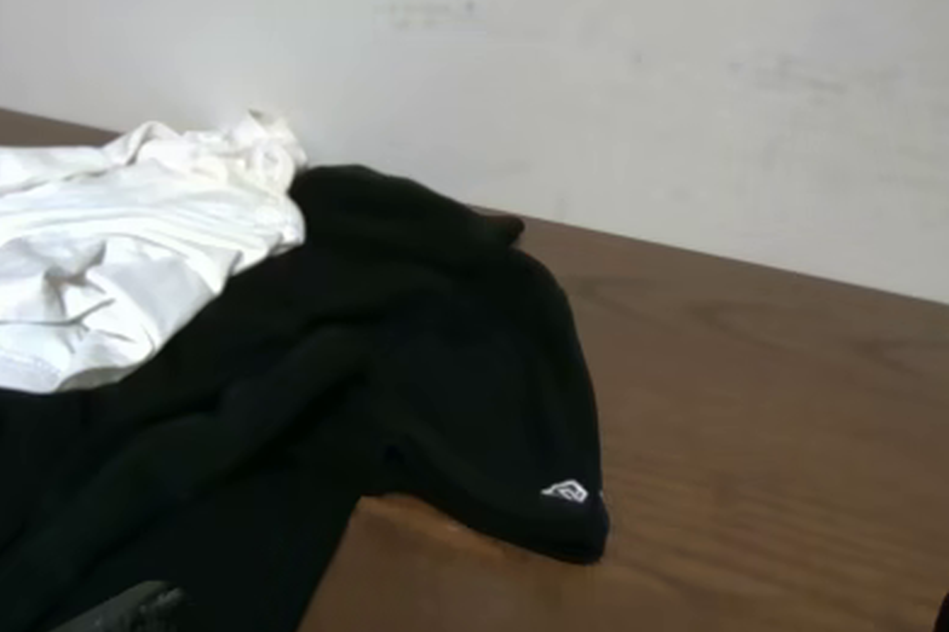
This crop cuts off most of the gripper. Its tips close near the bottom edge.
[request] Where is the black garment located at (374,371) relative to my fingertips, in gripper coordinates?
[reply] You'd move 3.6 inches to the left, 4.0 inches down and 10.2 inches forward.
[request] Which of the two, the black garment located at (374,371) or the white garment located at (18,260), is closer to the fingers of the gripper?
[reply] The black garment is nearest.
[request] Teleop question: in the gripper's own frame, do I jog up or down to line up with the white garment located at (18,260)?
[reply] Move down.
